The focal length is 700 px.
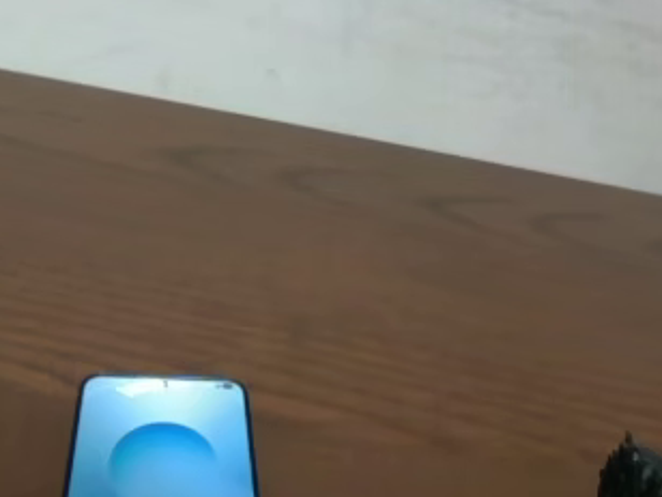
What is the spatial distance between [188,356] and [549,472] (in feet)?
0.603

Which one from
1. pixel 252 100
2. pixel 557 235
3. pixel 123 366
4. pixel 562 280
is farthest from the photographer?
pixel 252 100

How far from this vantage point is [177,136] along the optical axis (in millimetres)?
540

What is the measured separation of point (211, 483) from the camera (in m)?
0.279

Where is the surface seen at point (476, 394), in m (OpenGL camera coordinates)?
(0.076, -0.077, -0.376)

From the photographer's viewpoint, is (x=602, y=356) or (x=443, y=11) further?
(x=443, y=11)

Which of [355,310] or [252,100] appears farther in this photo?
[252,100]

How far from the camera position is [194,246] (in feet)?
1.398

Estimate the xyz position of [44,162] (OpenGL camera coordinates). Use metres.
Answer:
(-0.197, 0.059, -0.466)

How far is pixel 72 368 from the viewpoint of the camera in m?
0.322

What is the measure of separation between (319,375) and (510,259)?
0.667 ft

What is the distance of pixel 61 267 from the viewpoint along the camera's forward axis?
38.1 centimetres

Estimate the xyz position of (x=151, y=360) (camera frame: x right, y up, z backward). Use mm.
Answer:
(-89, -55, -340)

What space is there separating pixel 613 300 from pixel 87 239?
1.150 ft

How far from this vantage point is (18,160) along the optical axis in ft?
1.512

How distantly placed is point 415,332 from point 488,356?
0.043 metres

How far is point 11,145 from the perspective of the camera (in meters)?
0.475

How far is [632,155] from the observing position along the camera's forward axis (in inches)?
25.48

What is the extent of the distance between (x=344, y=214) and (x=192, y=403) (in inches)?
8.82

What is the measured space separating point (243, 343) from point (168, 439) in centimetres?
8.4

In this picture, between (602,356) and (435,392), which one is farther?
(602,356)

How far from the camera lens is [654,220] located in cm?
62.0

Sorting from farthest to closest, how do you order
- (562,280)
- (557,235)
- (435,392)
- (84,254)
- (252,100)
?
(252,100)
(557,235)
(562,280)
(84,254)
(435,392)
